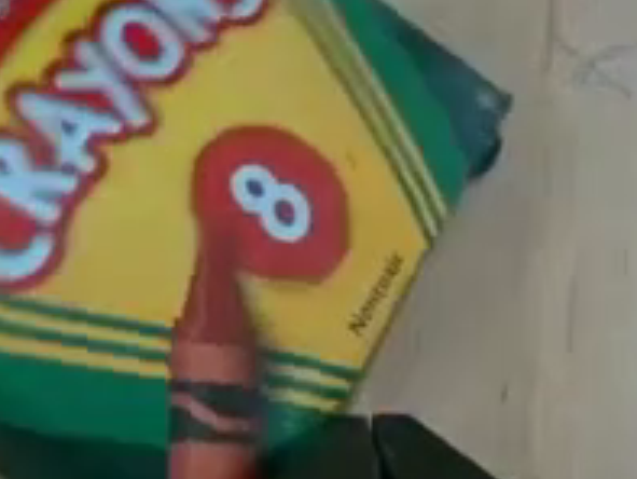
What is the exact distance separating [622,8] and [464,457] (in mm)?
64

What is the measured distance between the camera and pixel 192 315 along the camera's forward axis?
3.38 inches

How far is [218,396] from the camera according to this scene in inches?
3.34

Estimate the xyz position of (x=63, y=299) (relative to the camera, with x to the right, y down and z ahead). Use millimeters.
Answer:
(-20, 5, 82)

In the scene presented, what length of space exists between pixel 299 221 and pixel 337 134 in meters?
0.010

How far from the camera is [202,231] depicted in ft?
0.292

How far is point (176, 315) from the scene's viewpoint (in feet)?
0.280

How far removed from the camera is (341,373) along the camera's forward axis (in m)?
0.090

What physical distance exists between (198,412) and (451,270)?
3.2cm

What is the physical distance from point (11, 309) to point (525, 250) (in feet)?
0.172

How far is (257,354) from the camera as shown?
8.7cm

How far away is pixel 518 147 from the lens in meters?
0.114

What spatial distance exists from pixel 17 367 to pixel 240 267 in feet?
0.067

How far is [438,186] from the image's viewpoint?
0.102 meters

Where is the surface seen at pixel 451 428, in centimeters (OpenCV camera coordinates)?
(1.2, 1.7, 9.5)

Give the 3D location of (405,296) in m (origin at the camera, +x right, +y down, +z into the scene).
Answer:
(0.008, 0.005, 0.100)

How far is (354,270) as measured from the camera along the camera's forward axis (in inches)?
3.69
